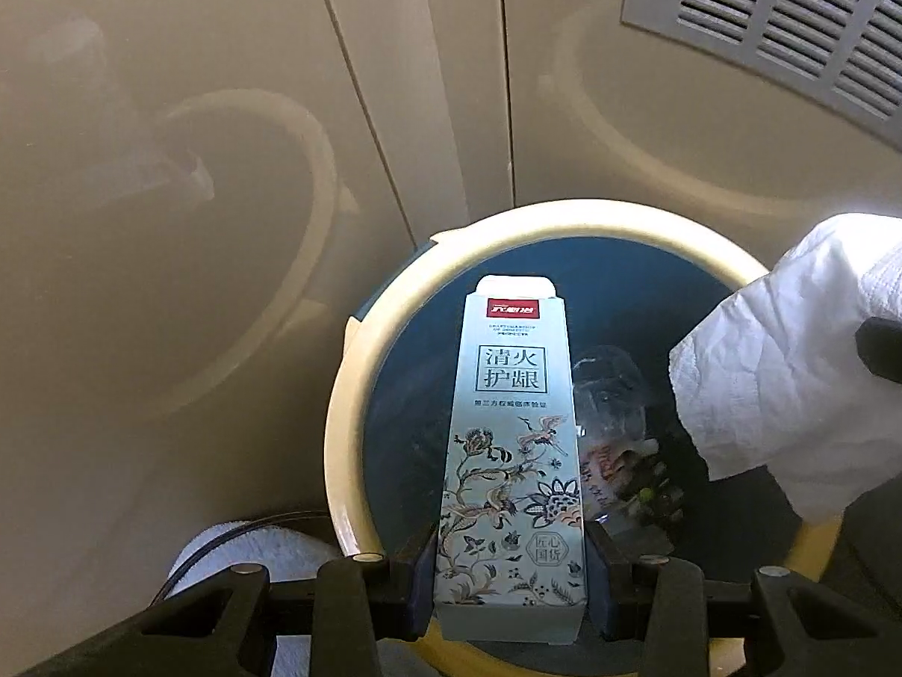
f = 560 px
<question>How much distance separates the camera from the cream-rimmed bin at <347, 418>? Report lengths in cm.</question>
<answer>approx. 29.0 cm</answer>
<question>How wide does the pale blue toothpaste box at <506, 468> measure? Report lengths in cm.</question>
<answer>approx. 3.7 cm</answer>
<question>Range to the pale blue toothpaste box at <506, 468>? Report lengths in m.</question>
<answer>approx. 0.152 m</answer>
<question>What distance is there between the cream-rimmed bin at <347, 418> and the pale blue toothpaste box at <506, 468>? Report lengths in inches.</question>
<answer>approx. 6.5 in</answer>
